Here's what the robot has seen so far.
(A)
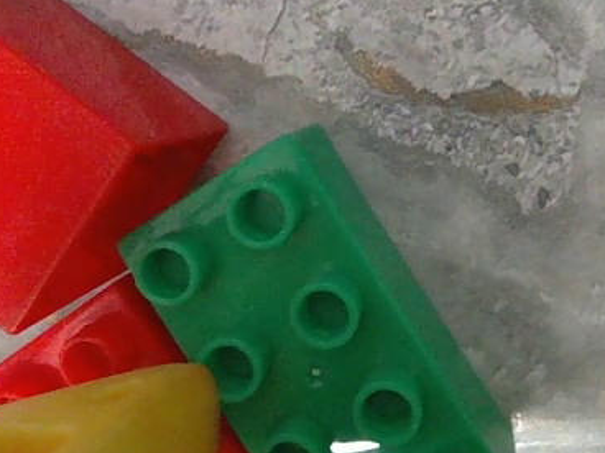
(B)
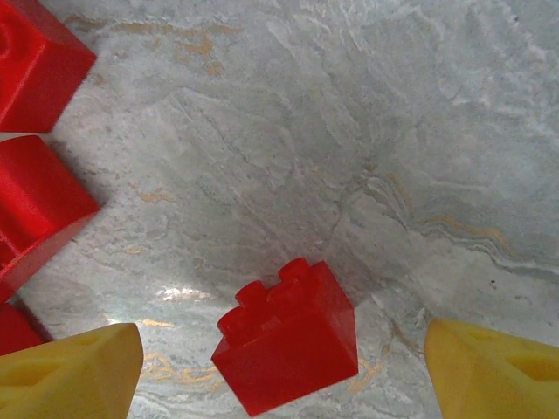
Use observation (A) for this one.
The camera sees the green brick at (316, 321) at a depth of 8.9 cm.
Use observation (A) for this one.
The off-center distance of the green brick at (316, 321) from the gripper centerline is 1.3 cm left.
